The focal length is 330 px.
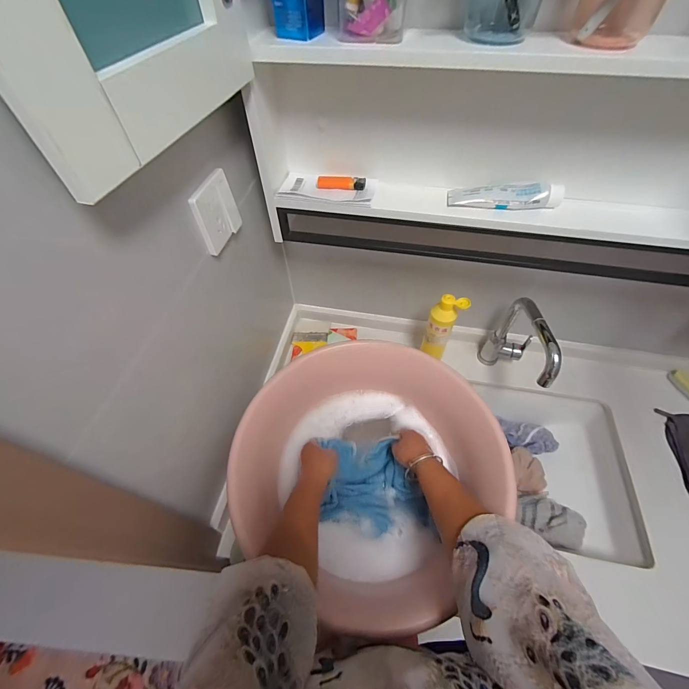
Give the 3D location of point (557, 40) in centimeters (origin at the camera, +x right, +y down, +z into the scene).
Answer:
(24.7, -35.3, 38.3)

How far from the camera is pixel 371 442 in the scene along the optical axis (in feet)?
2.173

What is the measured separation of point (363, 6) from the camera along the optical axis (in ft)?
1.235

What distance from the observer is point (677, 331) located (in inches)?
30.94

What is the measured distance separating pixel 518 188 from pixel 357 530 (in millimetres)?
613

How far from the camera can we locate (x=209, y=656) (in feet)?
0.941

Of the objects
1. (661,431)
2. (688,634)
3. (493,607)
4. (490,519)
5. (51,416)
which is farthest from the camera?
(661,431)

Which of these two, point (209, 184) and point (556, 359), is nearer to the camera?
point (209, 184)

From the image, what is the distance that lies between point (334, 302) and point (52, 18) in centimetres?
71.5

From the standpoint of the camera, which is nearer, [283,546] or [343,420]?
[283,546]

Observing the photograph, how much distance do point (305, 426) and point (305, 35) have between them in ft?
1.930

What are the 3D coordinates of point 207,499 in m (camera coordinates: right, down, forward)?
(-0.241, 0.274, 0.582)

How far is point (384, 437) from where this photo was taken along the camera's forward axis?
66.8cm

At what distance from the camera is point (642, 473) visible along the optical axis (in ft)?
2.111

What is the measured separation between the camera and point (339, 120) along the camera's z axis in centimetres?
55.3

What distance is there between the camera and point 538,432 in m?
0.790

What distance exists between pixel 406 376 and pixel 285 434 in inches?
10.21

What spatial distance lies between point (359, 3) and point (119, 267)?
39.7cm

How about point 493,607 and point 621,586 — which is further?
point 621,586

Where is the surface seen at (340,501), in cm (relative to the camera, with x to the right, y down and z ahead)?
(-0.8, 28.2, 59.2)

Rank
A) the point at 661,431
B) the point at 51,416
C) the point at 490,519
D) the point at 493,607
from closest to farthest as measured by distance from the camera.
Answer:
the point at 51,416 → the point at 493,607 → the point at 490,519 → the point at 661,431

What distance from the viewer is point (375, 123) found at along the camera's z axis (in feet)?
1.833

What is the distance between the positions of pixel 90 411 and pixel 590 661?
0.471 m
